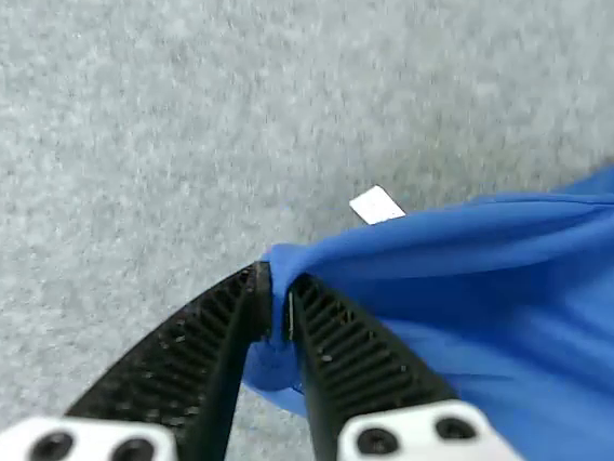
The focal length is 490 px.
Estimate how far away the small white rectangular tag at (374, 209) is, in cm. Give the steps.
Actual size ~ 2.1 cm
Endpoints: (363, 220), (390, 196)
Size in pixels = sqrt((390 - 363)**2 + (220 - 196)**2) = 36 px
Distance from the camera = focal length * actual size / size in pixels = 490 * 2.1 / 36 = 28.6 cm
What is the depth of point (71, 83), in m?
0.29
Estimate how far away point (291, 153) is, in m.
0.29
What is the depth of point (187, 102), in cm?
28.9
